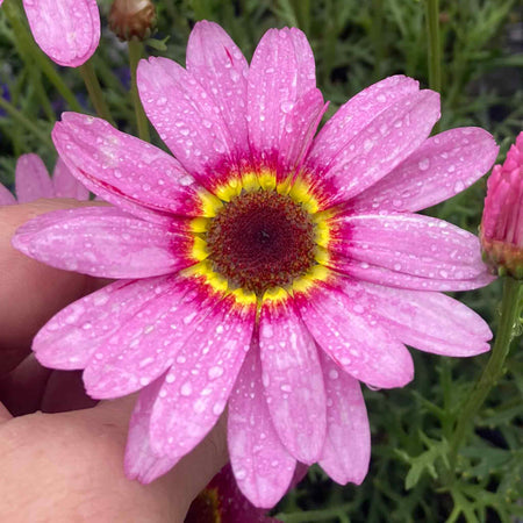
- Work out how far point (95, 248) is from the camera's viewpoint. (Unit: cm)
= 15.8
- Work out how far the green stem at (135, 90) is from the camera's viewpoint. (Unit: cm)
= 19.6
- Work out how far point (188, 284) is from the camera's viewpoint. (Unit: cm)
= 17.0
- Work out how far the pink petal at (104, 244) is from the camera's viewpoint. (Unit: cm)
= 15.8
